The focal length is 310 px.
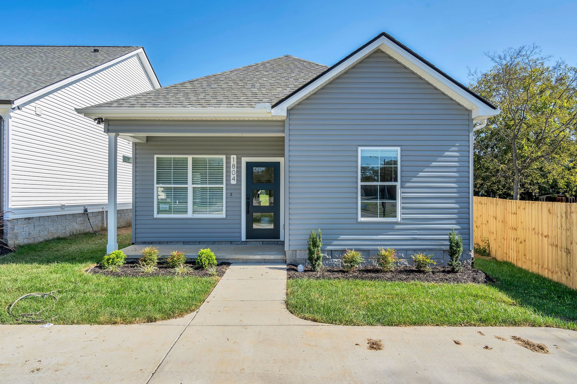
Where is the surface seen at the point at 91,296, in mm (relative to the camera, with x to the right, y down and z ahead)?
(-3017, 1598, 4781)

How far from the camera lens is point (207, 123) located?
23.0ft

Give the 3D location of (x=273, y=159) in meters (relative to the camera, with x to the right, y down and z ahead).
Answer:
(-0.42, -0.90, 8.53)

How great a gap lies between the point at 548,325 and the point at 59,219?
1241 centimetres

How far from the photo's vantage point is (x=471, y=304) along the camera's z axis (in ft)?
14.9

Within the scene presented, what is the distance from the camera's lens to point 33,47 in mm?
13133

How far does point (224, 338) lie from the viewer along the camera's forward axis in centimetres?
359

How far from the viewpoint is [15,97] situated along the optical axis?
8242 millimetres

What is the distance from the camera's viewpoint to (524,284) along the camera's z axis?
5.64 meters

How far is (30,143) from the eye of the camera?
8992 mm

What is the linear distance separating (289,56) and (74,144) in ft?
26.2

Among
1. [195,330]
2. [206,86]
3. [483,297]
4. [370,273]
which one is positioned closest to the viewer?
[195,330]

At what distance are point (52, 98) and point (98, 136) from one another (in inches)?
101

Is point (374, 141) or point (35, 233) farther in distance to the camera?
point (35, 233)

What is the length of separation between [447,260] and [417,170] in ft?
6.82

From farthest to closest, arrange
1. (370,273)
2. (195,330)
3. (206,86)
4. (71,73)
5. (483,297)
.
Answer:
(71,73)
(206,86)
(370,273)
(483,297)
(195,330)

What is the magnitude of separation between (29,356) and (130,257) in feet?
13.1

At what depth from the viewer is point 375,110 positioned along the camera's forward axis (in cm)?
681

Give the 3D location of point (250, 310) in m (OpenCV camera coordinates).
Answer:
(-0.53, 1.68, 4.43)

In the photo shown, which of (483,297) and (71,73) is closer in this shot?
(483,297)

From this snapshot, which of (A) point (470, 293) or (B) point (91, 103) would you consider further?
(B) point (91, 103)

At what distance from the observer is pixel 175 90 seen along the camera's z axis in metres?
7.82

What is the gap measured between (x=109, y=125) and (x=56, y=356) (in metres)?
5.31
